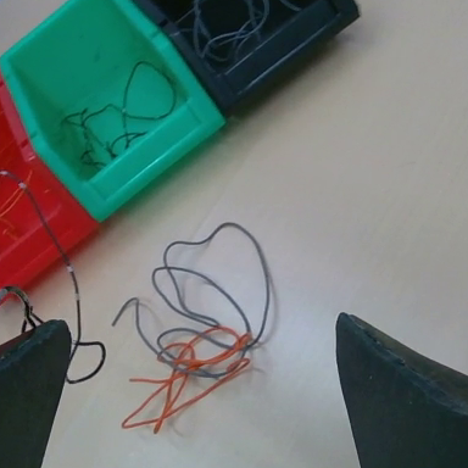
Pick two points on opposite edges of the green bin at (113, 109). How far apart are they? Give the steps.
Physical size ~ 11.9 cm
Edges: (35, 148), (170, 43)
Apparent size = sqrt((170 - 35)**2 + (148 - 43)**2) = 171 px
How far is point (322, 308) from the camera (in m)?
0.288
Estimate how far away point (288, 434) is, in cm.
26.8
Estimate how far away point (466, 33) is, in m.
0.322
